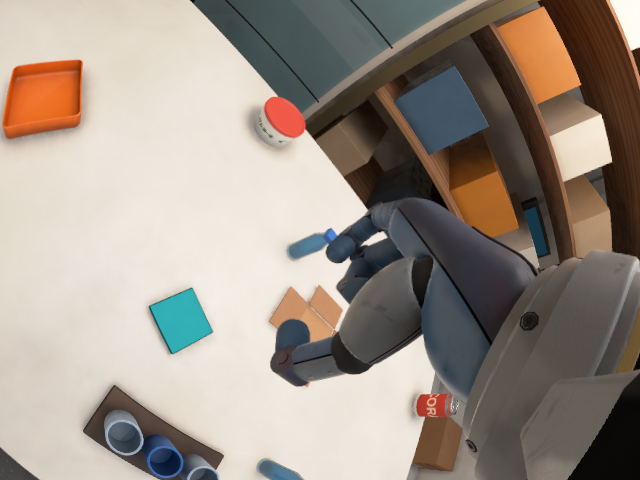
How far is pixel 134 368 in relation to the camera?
265 millimetres

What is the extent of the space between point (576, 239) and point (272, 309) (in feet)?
4.653

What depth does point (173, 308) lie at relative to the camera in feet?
1.054

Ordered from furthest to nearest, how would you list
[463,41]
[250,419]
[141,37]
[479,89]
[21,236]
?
1. [479,89]
2. [463,41]
3. [141,37]
4. [250,419]
5. [21,236]

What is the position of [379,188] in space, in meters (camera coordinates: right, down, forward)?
(0.353, -0.305, 1.594)

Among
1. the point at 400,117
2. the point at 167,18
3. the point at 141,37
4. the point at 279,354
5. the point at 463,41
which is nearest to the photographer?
the point at 279,354

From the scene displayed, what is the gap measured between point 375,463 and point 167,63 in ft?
3.192

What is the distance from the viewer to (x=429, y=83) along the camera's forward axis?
0.869m

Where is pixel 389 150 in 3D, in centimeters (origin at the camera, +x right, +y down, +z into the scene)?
(52.5, -67.7, 197.2)

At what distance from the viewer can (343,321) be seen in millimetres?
93

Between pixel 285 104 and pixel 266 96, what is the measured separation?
0.096m

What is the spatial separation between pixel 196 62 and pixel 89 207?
395 millimetres

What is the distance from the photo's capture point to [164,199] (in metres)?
0.364

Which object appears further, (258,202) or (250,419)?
(258,202)

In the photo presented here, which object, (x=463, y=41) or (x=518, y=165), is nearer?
(x=463, y=41)

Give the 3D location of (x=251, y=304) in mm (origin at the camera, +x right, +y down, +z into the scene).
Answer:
(-108, 102, 420)

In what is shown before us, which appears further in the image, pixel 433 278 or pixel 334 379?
pixel 334 379

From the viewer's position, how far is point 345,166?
125.8cm

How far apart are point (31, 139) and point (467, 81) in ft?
6.613

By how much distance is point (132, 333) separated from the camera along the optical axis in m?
0.279

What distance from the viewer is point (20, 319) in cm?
17.4

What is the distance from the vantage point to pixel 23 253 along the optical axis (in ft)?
0.641

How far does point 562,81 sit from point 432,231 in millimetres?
1153
